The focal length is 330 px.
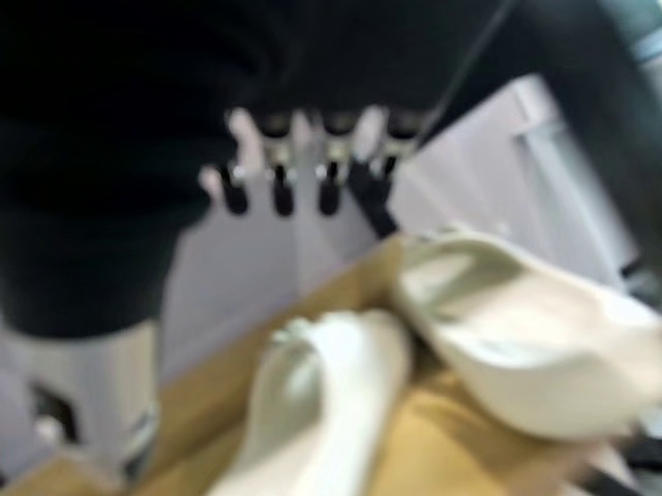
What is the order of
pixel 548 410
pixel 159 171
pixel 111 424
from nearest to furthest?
pixel 159 171
pixel 111 424
pixel 548 410

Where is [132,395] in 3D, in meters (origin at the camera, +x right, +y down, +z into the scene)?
(-0.043, 0.031, 0.077)

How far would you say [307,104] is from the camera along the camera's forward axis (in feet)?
0.289

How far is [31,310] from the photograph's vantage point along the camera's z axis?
0.060 m

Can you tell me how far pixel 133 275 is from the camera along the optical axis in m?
0.063

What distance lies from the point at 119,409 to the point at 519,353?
0.174 meters

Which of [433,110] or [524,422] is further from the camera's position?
[524,422]

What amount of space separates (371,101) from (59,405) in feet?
0.344

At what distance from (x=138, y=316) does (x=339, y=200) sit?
0.124 m

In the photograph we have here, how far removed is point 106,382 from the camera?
0.236 ft

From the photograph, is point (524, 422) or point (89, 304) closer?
point (89, 304)

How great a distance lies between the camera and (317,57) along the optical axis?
7.4 centimetres

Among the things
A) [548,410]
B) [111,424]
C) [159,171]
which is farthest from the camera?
[548,410]

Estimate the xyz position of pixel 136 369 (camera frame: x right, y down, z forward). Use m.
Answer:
(-0.041, 0.024, 0.075)

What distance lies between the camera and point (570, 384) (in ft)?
0.489

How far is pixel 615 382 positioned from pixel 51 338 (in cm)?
20.3

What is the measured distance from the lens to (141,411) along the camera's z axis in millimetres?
82

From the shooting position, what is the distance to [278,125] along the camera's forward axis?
11.8cm

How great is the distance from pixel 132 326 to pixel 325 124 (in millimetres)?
98

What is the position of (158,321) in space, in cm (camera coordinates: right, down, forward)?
(-3.6, 1.4, 7.6)

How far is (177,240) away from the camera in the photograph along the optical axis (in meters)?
0.066

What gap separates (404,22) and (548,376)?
0.527 feet

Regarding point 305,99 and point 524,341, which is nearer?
point 305,99
